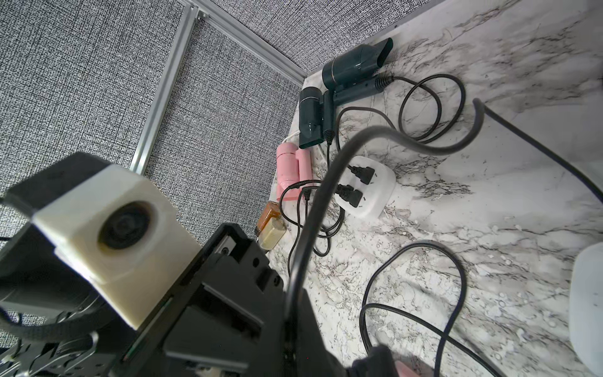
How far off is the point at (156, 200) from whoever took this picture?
8.2 cm
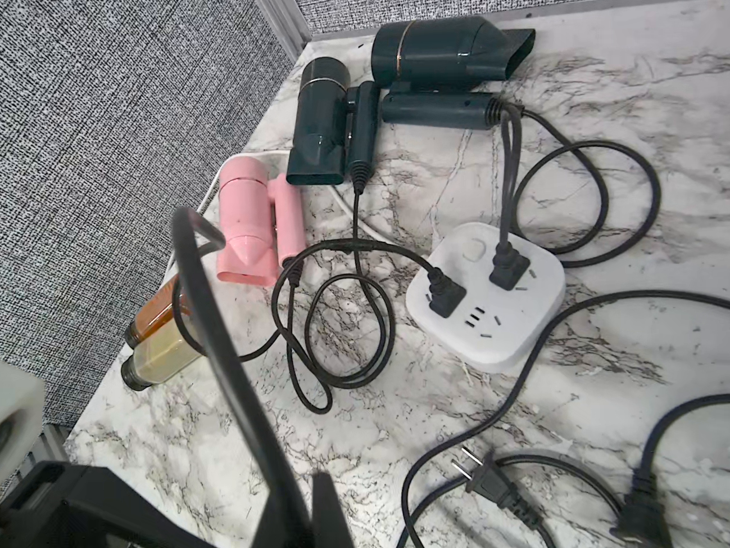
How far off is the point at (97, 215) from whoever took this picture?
50.9 cm
